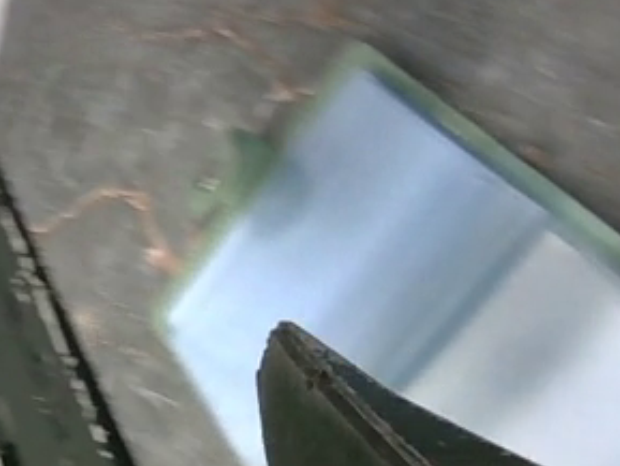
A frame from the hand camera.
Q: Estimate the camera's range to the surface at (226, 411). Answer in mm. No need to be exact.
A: 255 millimetres
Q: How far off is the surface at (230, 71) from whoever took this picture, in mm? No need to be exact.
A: 305 millimetres
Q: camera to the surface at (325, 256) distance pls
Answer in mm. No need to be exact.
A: 249 millimetres
